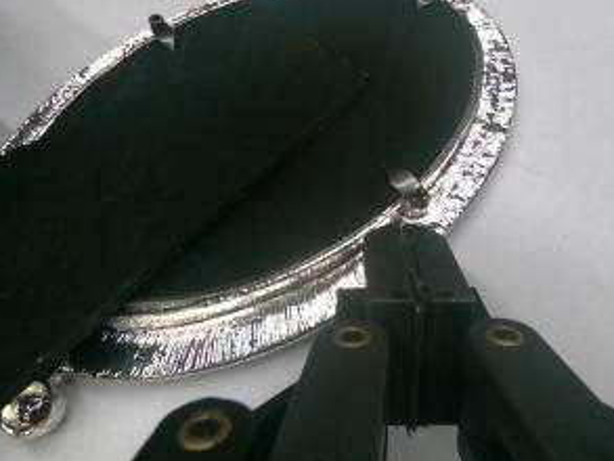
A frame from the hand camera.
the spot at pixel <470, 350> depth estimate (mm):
65
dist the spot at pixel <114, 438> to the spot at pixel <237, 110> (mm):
89
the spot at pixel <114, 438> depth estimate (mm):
102
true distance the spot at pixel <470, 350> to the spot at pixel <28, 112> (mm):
161
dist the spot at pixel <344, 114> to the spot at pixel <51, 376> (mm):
98
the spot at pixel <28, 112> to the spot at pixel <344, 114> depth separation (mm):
27
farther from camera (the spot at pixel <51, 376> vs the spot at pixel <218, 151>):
spot at pixel <218, 151>
